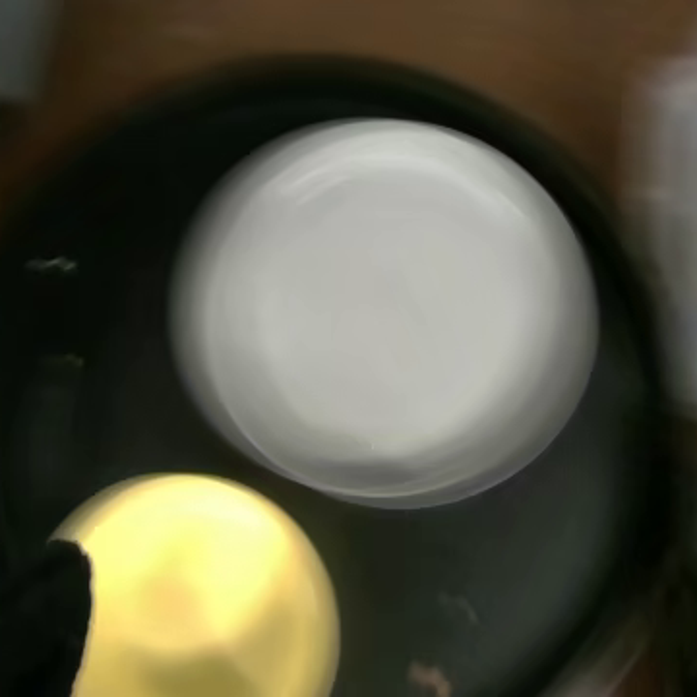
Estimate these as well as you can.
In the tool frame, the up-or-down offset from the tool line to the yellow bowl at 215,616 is 158 millimetres down.
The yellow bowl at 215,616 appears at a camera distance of 283 millimetres.
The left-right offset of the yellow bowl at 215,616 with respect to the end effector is 70 millimetres left.
